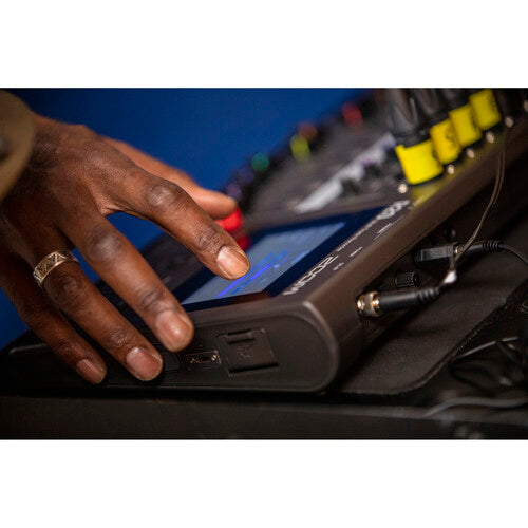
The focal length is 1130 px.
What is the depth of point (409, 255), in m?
0.519
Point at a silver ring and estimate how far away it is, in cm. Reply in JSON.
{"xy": [52, 264], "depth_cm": 52.8}
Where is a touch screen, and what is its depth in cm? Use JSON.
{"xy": [267, 262], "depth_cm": 54.4}
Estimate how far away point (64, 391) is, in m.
0.563
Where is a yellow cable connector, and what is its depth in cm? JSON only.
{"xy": [419, 162], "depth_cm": 56.8}
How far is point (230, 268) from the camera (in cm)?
51.3
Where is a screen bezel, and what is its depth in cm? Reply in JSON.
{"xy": [289, 272], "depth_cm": 50.5}
